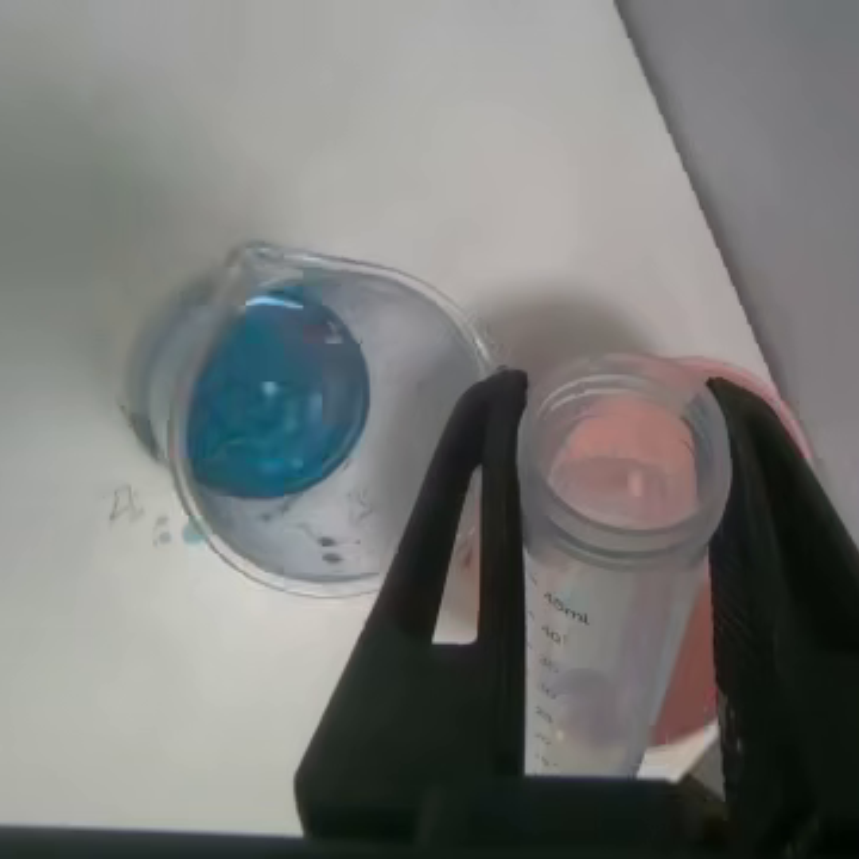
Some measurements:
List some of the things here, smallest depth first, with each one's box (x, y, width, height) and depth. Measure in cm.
blue ball: [186, 284, 184, 215], 26.6 cm
clear glass beaker: [126, 243, 368, 354], 26.9 cm

